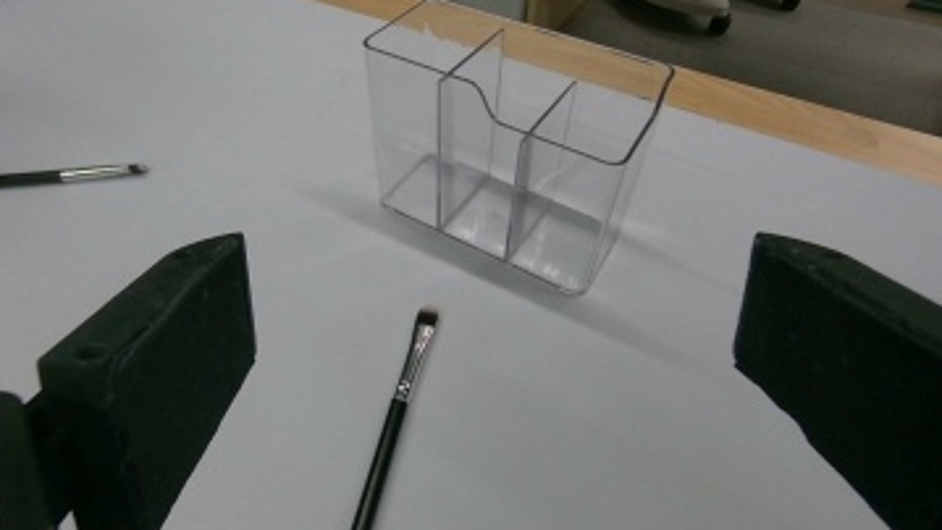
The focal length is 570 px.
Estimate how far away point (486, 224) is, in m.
0.29
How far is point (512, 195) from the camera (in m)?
0.26
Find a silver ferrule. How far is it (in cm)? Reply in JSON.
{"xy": [421, 334], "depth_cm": 26.6}
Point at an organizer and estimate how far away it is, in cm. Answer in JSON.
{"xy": [502, 137], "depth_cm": 24.4}
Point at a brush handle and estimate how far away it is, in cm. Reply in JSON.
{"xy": [387, 442], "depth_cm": 22.7}
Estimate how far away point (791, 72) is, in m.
1.60
